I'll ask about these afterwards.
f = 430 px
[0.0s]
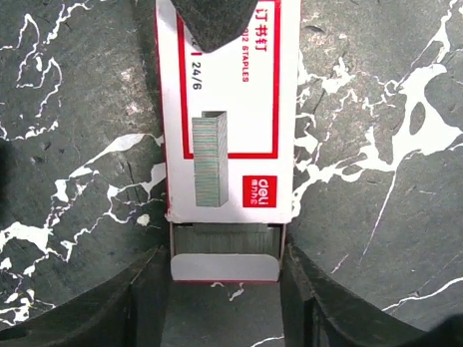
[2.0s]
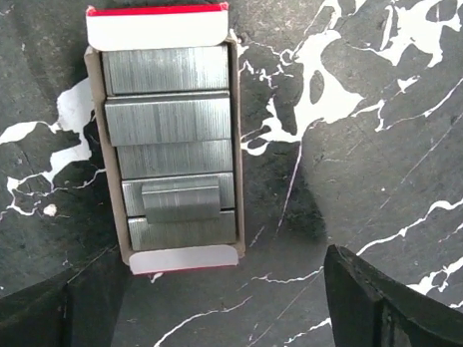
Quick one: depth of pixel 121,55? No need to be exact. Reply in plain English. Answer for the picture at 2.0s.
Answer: Seen from the camera, pixel 121,55 lies at a depth of 12 centimeters.
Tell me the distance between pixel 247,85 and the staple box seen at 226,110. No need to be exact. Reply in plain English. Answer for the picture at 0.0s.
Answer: The actual distance between pixel 247,85 and the staple box seen at 226,110 is close to 1 centimeter.
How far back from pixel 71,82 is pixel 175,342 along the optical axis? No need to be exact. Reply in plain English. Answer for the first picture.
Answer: Depth-wise, pixel 175,342 exceeds pixel 71,82 by 3 centimeters.
